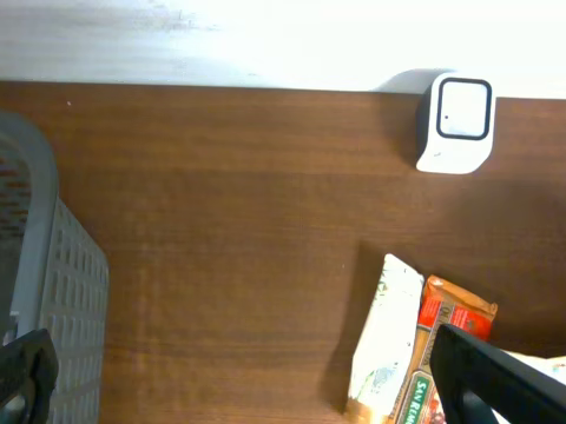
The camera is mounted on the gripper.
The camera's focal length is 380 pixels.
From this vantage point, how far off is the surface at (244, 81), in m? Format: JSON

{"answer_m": 0.625}

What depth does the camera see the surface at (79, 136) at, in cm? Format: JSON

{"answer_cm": 58.2}

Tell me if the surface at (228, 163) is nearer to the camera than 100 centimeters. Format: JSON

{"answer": true}

